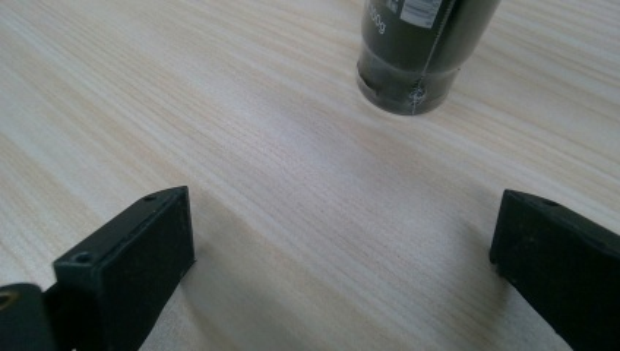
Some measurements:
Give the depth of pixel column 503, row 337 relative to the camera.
about 8.7 cm

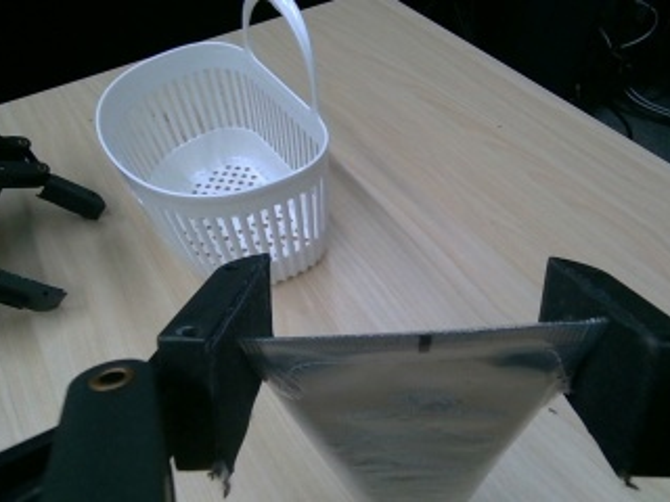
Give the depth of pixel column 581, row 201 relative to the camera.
about 36.6 cm

